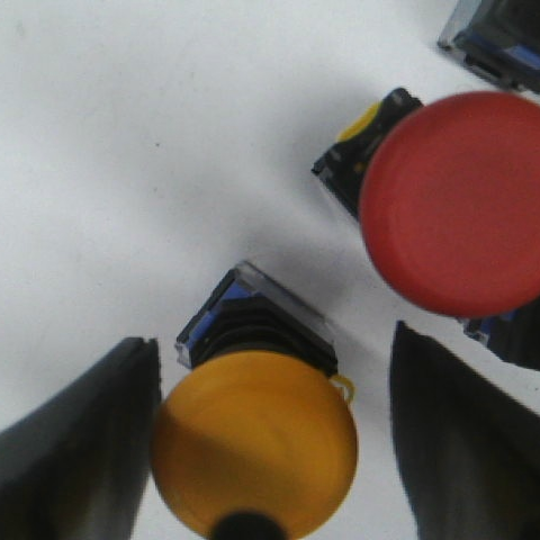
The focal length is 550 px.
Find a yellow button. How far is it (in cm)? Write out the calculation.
Position in the image: (255, 433)
Endpoints: (153, 441), (356, 446)
Size in the image = sqrt((356 - 153)^2 + (446 - 441)^2) = 203 px
True size: about 3.7 cm
Distance from the camera = focal length * true size / size in the image = 550 * 3.7 / 203 = 10.0 cm
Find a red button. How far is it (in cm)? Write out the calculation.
Position in the image: (475, 197)
Endpoints: (475, 92), (475, 316)
Size in the image = 316 - 92 = 224 px
True size: about 3.8 cm
Distance from the camera = focal length * true size / size in the image = 550 * 3.8 / 224 = 9.3 cm
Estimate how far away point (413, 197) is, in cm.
9.2
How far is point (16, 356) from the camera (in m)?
0.17
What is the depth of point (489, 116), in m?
0.09
